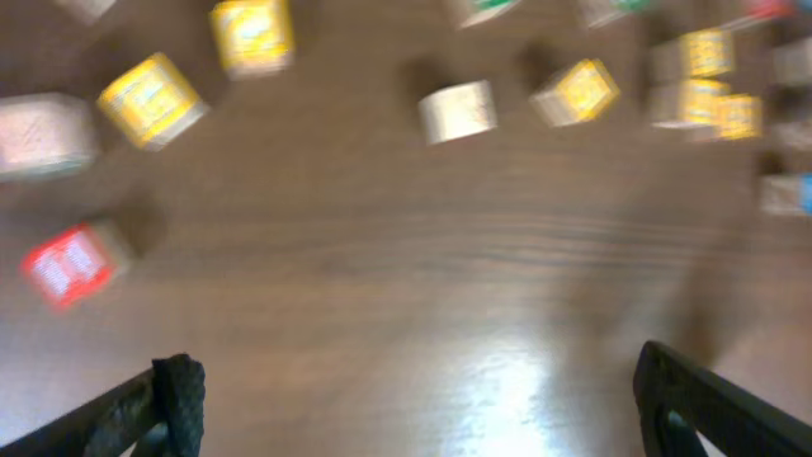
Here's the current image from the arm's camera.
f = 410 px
From the camera's view, does putting your hand on the left side of the block at pixel x=249, y=20 and pushing move the block at pixel x=249, y=20 toward the cube at pixel x=458, y=113?
yes
If I poke the left side of the block at pixel x=249, y=20, as seen in the image, does it move closer to the cube at pixel x=458, y=113?
yes
